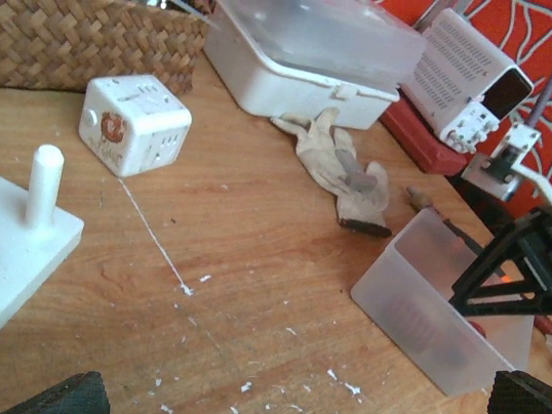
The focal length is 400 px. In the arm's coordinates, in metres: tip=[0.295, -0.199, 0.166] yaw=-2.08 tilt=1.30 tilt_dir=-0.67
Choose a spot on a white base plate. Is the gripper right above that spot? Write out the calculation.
White base plate: at (10, 258)
Going straight down, the gripper lands: below the picture
Offset right in the picture ≈ -0.107 m
Offset up in the picture ≈ 0.108 m
Picture right, in the arm's axes = (cos(yaw), sin(yaw)) = (cos(-2.08), sin(-2.08)) = (-0.487, -0.873)
Picture up, in the arm's axes = (-sin(yaw), cos(yaw)) = (0.873, -0.487)
Move = offset right × picture right + offset up × picture up = -0.107 × (-0.487, -0.873) + 0.108 × (0.873, -0.487) = (0.146, 0.041) m
New position = tip + move = (0.295, -0.199) + (0.146, 0.041) = (0.441, -0.158) m
Length of the move = √(0.146² + 0.041²) = 0.152 m
Lined up (within 0.02 m)? 0.152 ≥ 0.02, so no
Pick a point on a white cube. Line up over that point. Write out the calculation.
White cube: at (135, 125)
Going straight down, the gripper lands: below the picture
Offset right in the picture ≈ -0.080 m
Offset up in the picture ≈ 0.217 m
Picture right, in the arm's axes = (cos(yaw), sin(yaw)) = (cos(-2.08), sin(-2.08)) = (-0.487, -0.873)
Picture up, in the arm's axes = (-sin(yaw), cos(yaw)) = (0.873, -0.487)
Move = offset right × picture right + offset up × picture up = -0.080 × (-0.487, -0.873) + 0.217 × (0.873, -0.487) = (0.228, -0.036) m
New position = tip + move = (0.295, -0.199) + (0.228, -0.036) = (0.523, -0.235) m
Length of the move = √(0.228² + (-0.036)²) = 0.231 m
Lined up already (within 0.02 m)? 0.231 ≥ 0.02, so no
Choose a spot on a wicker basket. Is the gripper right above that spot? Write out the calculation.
Wicker basket: at (16, 43)
Going straight down, the gripper lands: below the picture
Offset right in the picture ≈ -0.175 m
Offset up in the picture ≈ 0.258 m
Picture right, in the arm's axes = (cos(yaw), sin(yaw)) = (cos(-2.08), sin(-2.08)) = (-0.487, -0.873)
Picture up, in the arm's axes = (-sin(yaw), cos(yaw)) = (0.873, -0.487)
Move = offset right × picture right + offset up × picture up = -0.175 × (-0.487, -0.873) + 0.258 × (0.873, -0.487) = (0.310, 0.027) m
New position = tip + move = (0.295, -0.199) + (0.310, 0.027) = (0.605, -0.172) m
Length of the move = √(0.310² + 0.027²) = 0.311 m
Lined up (within 0.02 m)? 0.311 ≥ 0.02, so no
